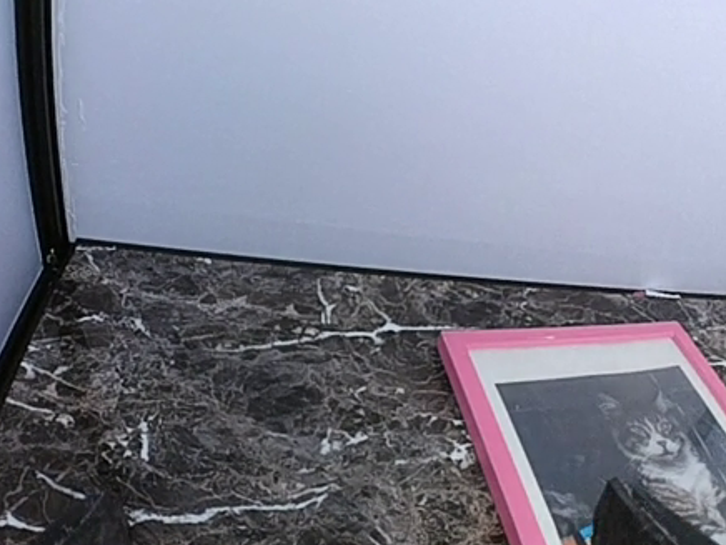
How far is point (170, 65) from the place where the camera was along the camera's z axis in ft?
1.698

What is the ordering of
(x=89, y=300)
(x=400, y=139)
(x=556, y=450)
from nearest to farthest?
(x=556, y=450), (x=89, y=300), (x=400, y=139)

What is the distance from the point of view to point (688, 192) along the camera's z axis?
2.185ft

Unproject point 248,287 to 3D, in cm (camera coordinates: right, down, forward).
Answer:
(-12.1, 1.6, 60.0)

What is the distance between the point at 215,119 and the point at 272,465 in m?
0.343

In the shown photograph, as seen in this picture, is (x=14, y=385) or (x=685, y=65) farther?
(x=685, y=65)

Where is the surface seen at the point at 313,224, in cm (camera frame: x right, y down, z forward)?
(-5.6, -5.5, 64.4)

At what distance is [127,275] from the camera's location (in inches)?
22.61

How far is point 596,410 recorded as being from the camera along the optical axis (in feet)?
1.733

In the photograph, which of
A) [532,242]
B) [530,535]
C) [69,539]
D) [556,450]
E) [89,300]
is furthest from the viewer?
[532,242]

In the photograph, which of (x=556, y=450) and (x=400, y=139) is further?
(x=400, y=139)

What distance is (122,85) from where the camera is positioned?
52.5cm

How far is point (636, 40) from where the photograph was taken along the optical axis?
0.536m

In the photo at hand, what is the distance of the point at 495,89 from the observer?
562 millimetres

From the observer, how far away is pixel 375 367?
21.36 inches

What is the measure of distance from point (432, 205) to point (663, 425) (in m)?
0.352

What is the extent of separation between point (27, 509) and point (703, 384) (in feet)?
2.237

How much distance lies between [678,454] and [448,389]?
247 millimetres

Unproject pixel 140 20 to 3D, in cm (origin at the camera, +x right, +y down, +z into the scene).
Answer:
(-21.5, -24.0, 48.5)

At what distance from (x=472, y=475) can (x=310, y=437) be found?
14.0 centimetres

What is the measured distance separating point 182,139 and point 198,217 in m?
0.097

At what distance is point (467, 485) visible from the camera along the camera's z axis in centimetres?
45.2

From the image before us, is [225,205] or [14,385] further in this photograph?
[225,205]
